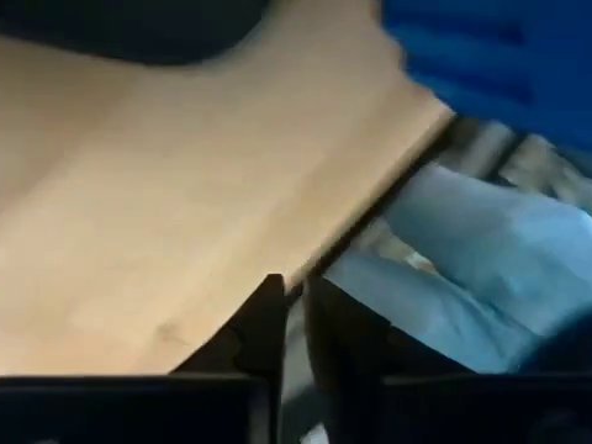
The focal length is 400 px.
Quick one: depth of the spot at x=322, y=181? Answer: roughly 8.2 in
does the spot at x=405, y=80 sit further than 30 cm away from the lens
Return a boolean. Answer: false
